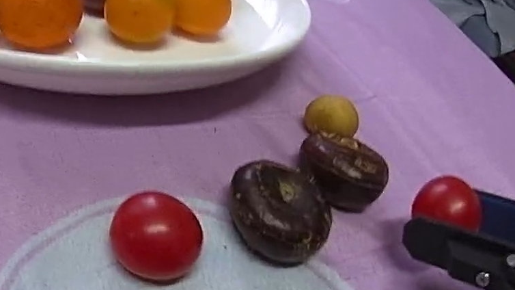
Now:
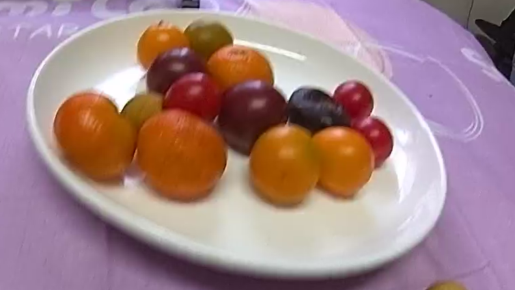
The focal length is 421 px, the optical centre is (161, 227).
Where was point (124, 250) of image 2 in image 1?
out of view
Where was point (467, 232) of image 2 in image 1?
[346, 69]
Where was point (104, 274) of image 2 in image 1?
out of view
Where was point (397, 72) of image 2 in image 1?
out of view
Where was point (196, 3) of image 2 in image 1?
out of view
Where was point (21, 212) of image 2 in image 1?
out of view
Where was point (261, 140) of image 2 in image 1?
out of view
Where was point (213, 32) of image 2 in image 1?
out of view
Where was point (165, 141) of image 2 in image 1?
out of view
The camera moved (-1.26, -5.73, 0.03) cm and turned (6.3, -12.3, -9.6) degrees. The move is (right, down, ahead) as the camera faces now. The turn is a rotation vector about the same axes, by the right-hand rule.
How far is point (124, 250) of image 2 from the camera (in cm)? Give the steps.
Same point in image 1: out of view, so can't triangulate
Estimated depth ~ 19.7 cm
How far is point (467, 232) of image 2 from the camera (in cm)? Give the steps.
Same point in image 1: (346, 69)
Lens distortion: too large to triangulate
Estimated depth ~ 22.6 cm
